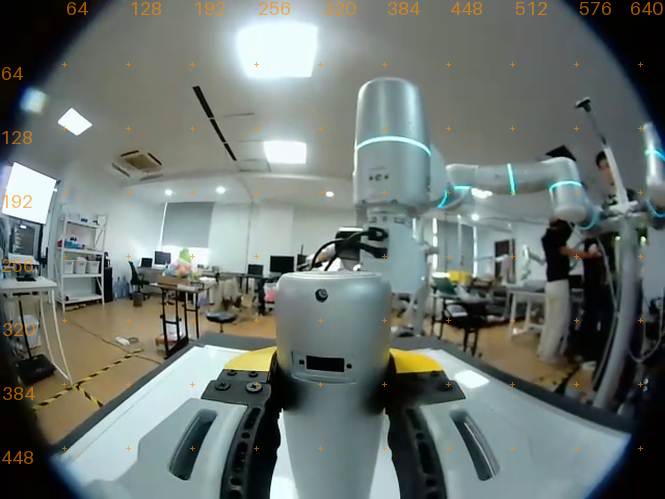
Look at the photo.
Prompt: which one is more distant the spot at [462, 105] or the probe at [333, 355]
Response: The spot at [462, 105]

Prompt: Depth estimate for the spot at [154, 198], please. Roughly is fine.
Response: 3.8 m

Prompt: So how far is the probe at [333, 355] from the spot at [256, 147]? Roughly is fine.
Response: 3.3 m

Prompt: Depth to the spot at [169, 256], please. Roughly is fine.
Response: 4.0 m

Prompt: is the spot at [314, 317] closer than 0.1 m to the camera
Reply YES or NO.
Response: YES

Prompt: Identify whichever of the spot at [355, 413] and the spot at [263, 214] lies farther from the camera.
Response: The spot at [263, 214]

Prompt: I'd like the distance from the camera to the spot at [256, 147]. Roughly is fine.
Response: 2.7 m

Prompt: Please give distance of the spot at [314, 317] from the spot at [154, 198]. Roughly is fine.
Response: 6.0 m

